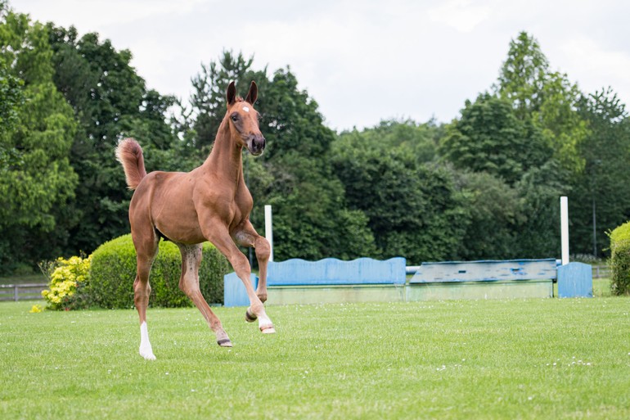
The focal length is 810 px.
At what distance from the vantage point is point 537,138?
7194 centimetres

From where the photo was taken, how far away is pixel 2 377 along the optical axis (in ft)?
26.6

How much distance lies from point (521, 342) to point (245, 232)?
374cm

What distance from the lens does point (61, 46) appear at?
50438mm

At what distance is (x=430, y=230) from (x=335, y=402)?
58.4m

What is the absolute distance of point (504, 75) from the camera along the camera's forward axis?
79.7m

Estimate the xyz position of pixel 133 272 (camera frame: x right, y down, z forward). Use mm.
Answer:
(-5190, 1781, 23156)

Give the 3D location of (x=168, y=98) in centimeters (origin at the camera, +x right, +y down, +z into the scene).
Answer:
(-1013, -768, 5578)

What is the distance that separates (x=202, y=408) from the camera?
6168 millimetres

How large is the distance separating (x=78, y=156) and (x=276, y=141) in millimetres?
15549

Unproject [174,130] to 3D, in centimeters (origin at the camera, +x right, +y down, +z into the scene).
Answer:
(-997, -564, 5747)

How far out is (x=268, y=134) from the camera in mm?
59375

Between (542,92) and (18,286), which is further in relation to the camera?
(542,92)

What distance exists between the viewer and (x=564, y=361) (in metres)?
8.27

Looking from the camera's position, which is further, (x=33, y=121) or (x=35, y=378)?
(x=33, y=121)

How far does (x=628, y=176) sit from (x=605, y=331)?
67.9 metres

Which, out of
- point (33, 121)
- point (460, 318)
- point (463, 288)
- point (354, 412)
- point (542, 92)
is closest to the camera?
point (354, 412)

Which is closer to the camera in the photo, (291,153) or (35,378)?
(35,378)

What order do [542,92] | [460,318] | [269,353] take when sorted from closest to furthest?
[269,353]
[460,318]
[542,92]

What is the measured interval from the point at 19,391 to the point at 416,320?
8578 millimetres

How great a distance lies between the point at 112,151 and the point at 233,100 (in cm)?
4146

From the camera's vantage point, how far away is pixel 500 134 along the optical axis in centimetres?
7088

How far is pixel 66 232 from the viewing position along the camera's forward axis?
48188mm
